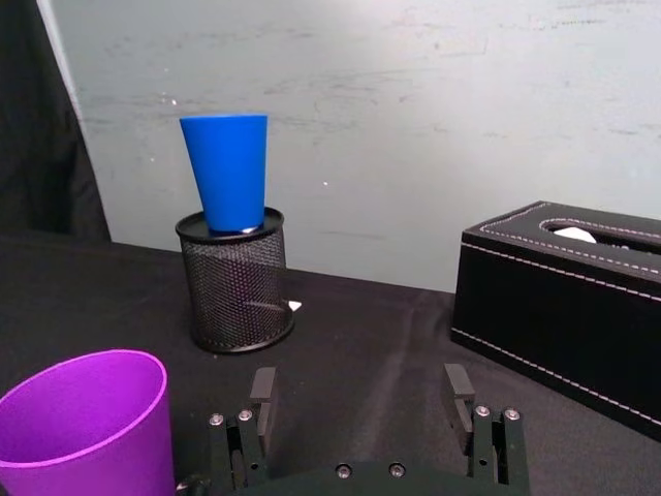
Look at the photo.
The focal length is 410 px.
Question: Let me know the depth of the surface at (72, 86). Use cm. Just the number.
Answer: 89.5

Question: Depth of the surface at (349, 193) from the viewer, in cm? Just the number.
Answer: 70.8

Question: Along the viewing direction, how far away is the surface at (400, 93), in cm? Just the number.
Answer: 61.4

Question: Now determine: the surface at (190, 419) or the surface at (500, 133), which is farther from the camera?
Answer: surface at (500, 133)

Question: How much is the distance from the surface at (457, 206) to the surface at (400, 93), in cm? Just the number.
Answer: 19.4

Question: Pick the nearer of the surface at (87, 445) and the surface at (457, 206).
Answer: surface at (87, 445)

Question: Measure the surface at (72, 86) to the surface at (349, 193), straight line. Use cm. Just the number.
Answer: 68.7

